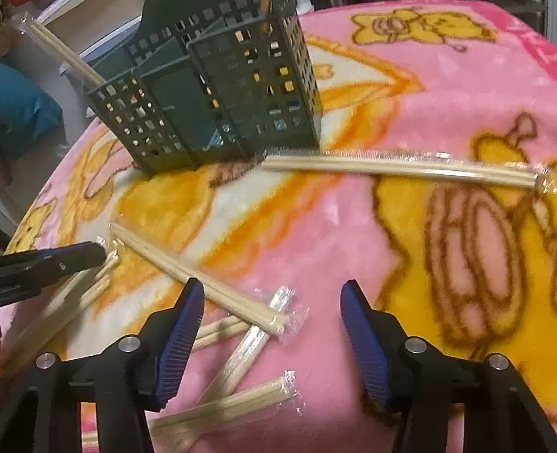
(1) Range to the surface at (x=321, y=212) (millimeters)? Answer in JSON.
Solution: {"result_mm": 181}
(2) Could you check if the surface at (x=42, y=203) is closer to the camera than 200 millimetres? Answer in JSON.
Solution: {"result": false}
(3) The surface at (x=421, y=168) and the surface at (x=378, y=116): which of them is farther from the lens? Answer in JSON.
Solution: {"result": "surface at (x=378, y=116)"}
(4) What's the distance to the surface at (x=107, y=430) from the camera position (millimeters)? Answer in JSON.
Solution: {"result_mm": 46}
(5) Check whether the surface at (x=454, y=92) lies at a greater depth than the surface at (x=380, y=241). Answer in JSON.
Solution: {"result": true}
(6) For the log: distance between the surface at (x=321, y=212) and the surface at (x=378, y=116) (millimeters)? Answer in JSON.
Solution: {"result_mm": 95}
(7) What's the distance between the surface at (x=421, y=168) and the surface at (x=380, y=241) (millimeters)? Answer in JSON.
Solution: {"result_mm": 58}
